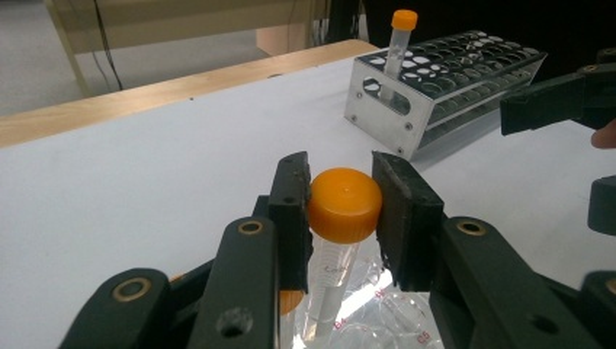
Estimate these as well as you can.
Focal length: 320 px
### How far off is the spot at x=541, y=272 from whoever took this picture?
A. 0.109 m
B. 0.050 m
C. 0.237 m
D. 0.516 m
C. 0.237 m

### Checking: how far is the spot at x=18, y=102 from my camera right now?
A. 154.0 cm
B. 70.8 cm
A. 154.0 cm

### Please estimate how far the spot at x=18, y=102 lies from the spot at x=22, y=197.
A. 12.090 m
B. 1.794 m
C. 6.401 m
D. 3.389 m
B. 1.794 m

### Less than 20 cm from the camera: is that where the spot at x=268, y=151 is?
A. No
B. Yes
A. No

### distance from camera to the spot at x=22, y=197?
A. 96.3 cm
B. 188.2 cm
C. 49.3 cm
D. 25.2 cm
D. 25.2 cm

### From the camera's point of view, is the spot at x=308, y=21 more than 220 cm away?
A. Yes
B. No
B. No

